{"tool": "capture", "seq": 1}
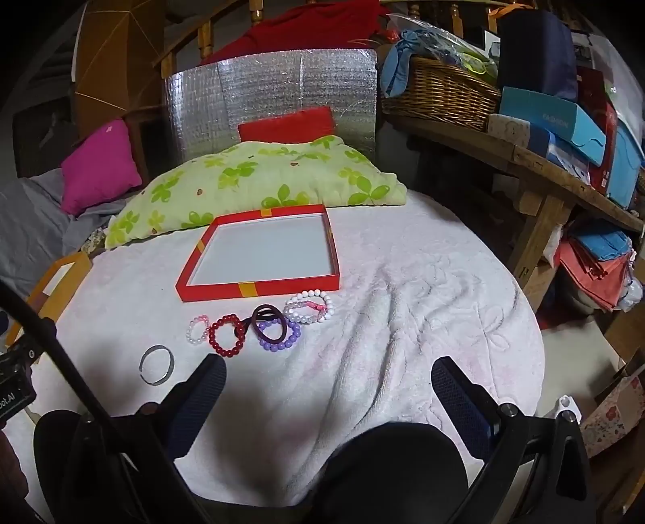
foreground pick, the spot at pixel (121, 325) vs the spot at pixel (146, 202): the spot at pixel (121, 325)
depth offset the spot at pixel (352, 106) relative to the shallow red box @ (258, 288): 53.5cm
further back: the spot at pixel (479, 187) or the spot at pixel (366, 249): the spot at pixel (479, 187)
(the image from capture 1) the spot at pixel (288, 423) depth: 23.2cm
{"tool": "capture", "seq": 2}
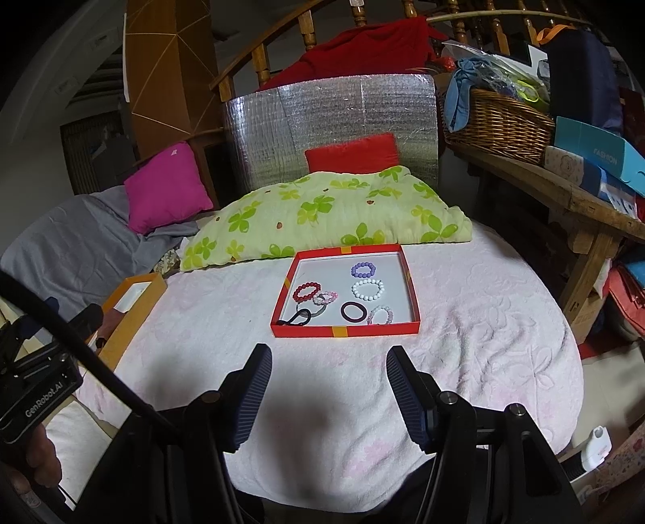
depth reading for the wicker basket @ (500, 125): 50.1cm
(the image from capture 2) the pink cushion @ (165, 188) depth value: 79.9cm
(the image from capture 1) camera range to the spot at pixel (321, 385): 26.3cm
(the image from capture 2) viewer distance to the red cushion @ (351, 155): 99.0cm
